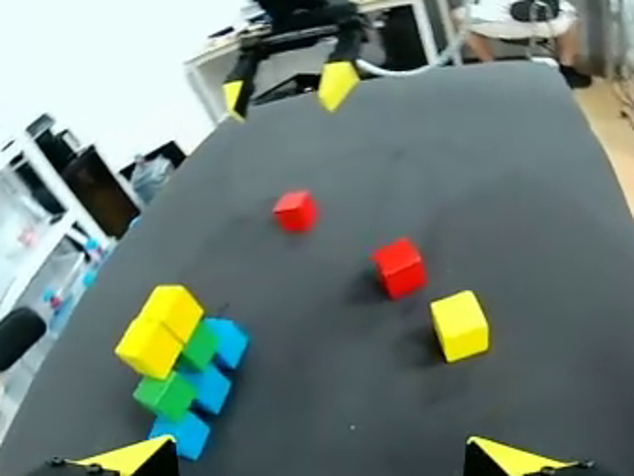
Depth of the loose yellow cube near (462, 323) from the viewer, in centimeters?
23.4 centimeters.
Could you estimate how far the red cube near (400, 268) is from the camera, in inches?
Somewhere near 11.4 inches.
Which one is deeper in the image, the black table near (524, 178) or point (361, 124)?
Point (361, 124) is farther.
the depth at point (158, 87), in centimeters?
254.0 centimeters or so.
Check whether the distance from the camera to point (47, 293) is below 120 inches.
yes
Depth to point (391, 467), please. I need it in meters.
It's 0.208 meters away.
